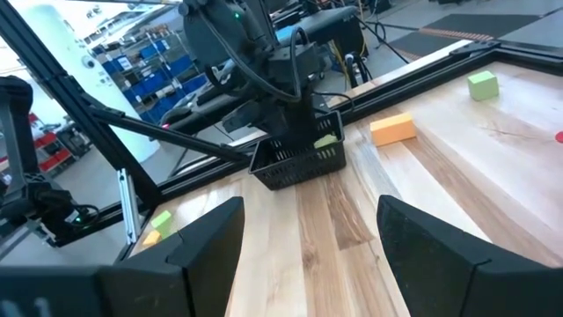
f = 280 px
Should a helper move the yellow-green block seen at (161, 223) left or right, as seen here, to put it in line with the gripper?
right

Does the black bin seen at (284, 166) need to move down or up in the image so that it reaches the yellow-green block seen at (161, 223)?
down

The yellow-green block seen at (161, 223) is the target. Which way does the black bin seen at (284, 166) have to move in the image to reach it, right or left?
left

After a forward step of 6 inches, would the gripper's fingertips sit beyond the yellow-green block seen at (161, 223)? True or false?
False

